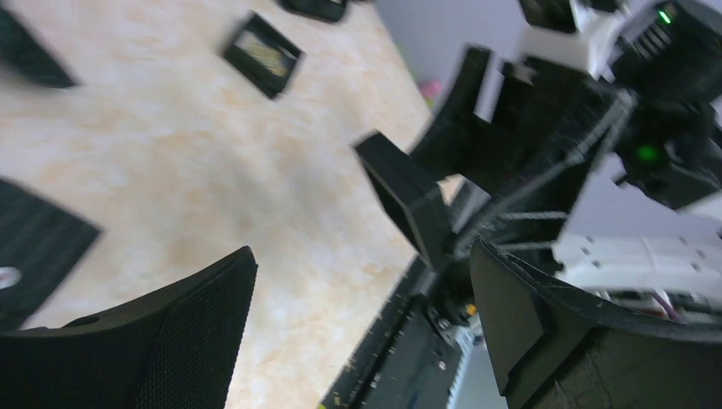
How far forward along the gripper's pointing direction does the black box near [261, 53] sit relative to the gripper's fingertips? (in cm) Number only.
29.3

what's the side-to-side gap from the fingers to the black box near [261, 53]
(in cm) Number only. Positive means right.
-11.3

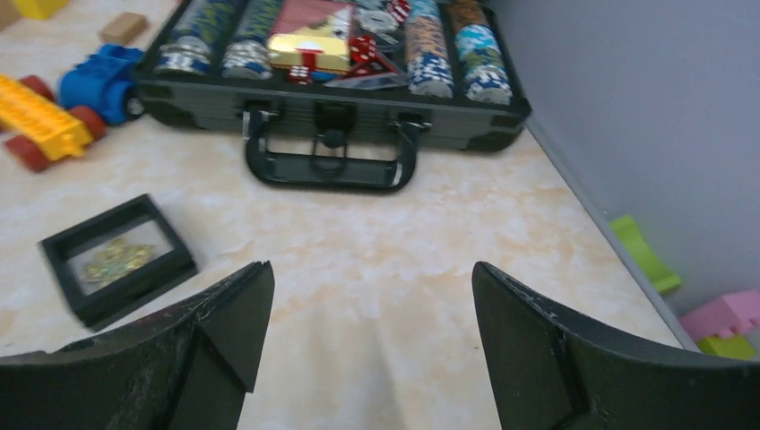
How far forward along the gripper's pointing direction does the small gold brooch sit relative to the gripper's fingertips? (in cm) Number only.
6.0

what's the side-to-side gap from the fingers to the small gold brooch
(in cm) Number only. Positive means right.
-16.5

